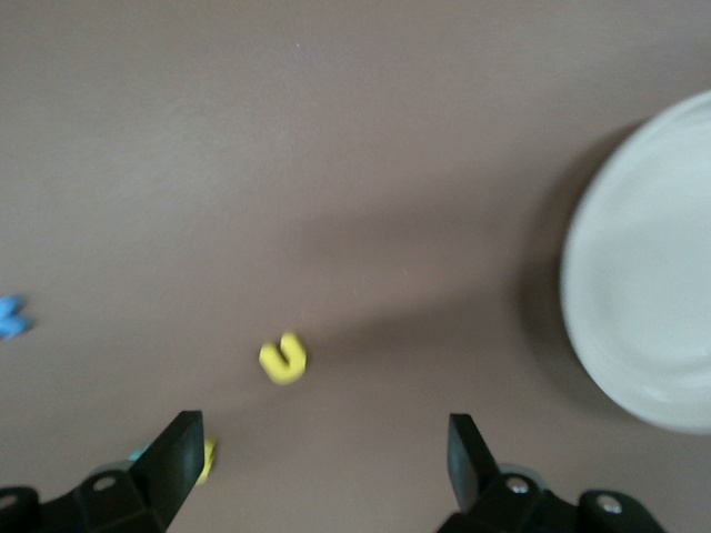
depth from camera for the beige plate at pixel (644,278)
Give it in cm. Format: JSON
Answer:
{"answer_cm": 25.9}
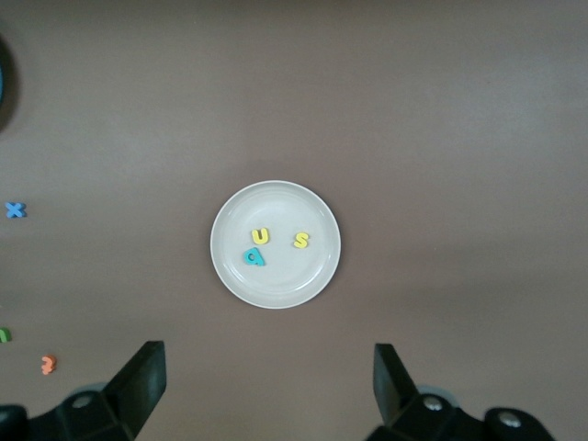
depth from camera for the beige plate at pixel (277,286)
Give it in cm. Format: JSON
Answer:
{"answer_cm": 56.8}
